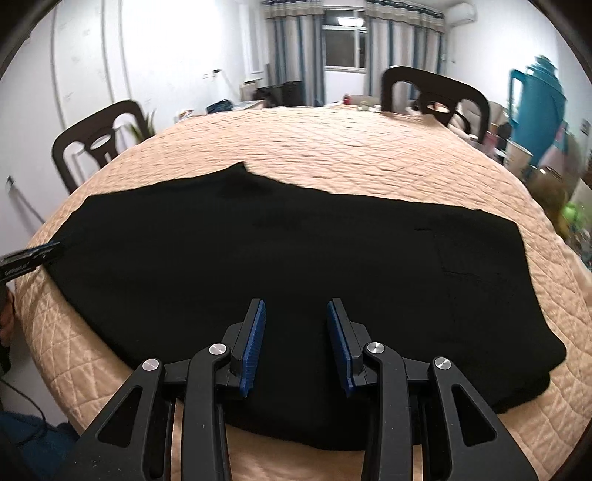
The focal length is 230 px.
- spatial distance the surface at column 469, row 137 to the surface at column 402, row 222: 235 centimeters
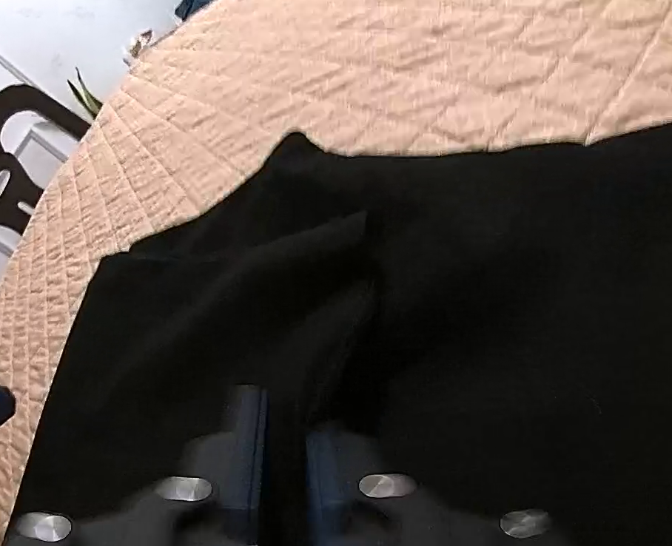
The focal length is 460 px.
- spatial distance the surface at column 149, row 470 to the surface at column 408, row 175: 14 centimeters
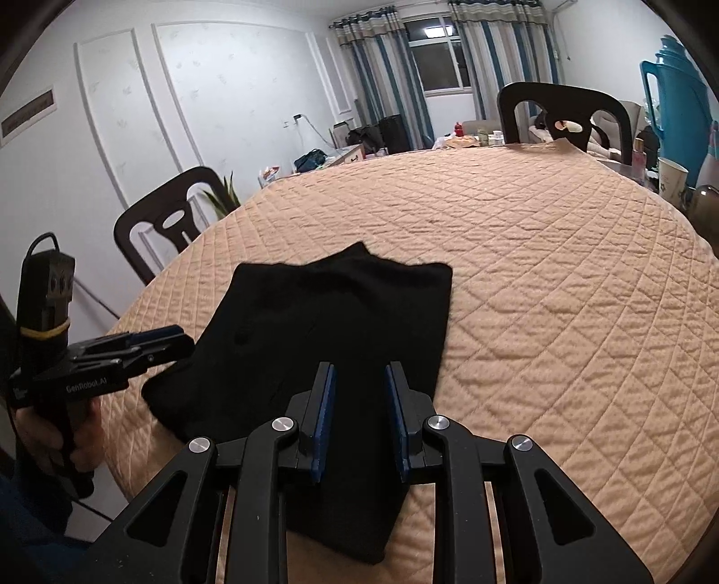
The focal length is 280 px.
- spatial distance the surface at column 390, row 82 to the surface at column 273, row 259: 423 centimeters
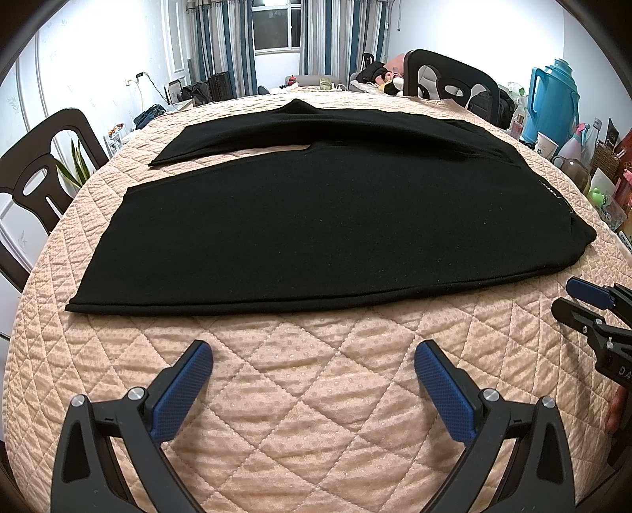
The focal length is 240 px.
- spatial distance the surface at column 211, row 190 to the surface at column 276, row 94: 45 centimeters
